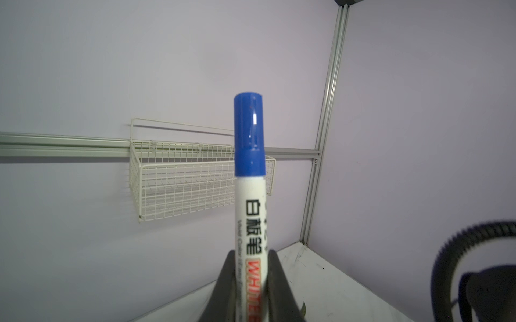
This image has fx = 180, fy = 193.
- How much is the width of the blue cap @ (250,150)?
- 12mm.
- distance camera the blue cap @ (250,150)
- 73mm.
